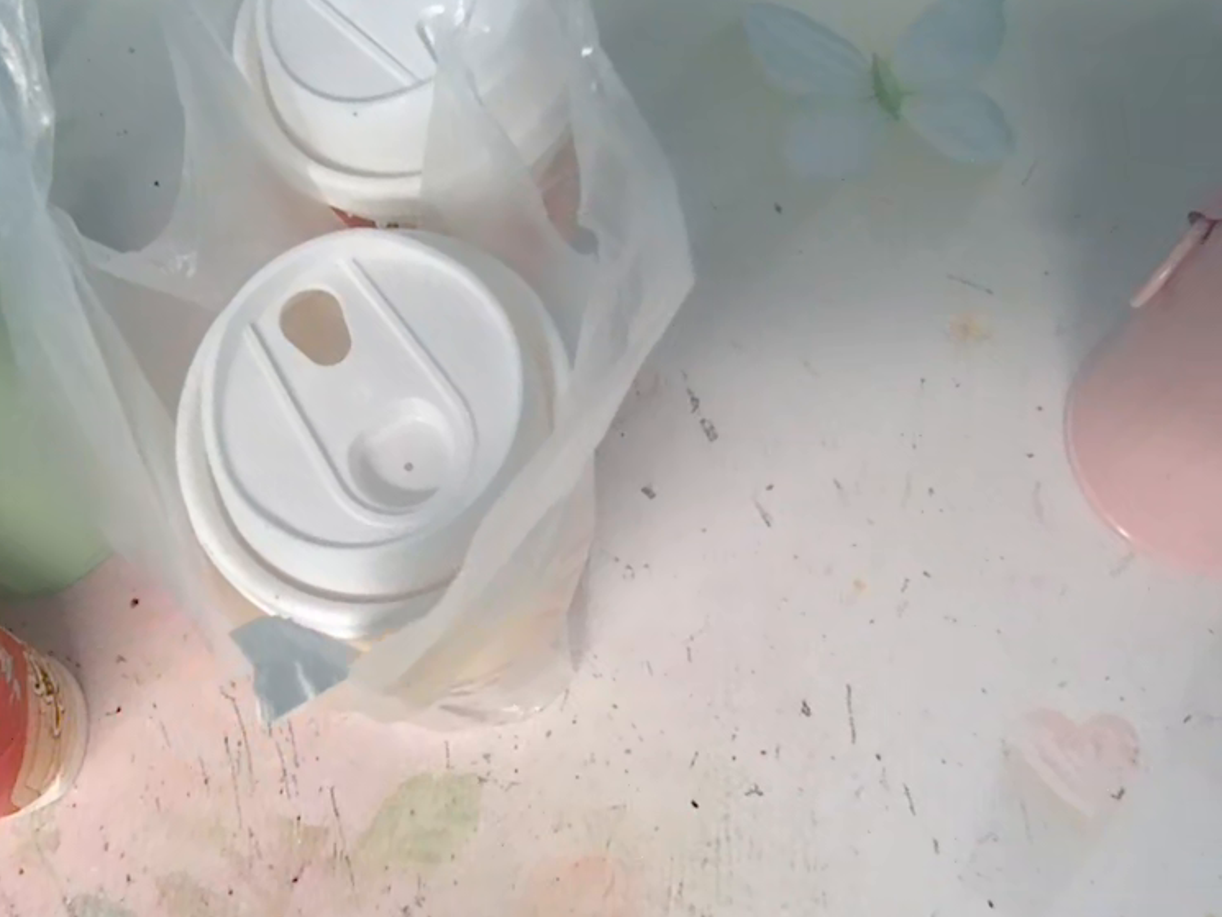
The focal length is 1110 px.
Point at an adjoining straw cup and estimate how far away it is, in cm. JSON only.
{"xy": [379, 371], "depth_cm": 24.1}
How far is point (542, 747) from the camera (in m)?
0.394
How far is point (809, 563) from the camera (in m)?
0.404
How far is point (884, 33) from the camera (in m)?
0.464
